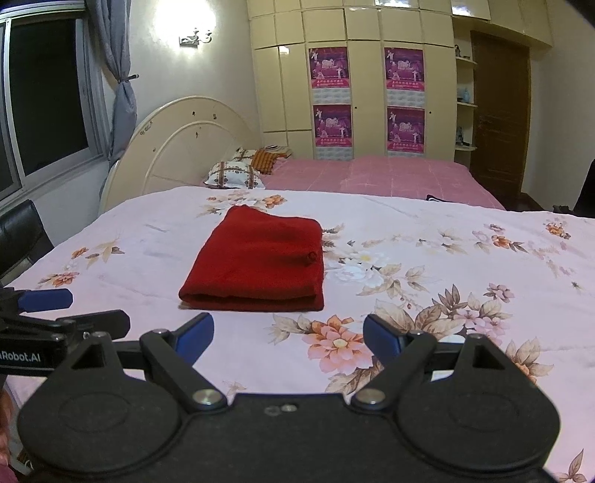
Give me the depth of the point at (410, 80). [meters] 2.10m
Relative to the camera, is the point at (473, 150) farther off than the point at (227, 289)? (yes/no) yes
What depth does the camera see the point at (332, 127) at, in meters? 2.58m
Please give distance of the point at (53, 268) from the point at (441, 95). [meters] 3.04m
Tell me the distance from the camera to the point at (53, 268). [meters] 0.49m
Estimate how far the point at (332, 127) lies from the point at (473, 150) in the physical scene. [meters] 1.72m
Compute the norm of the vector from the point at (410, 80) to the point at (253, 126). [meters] 1.64m
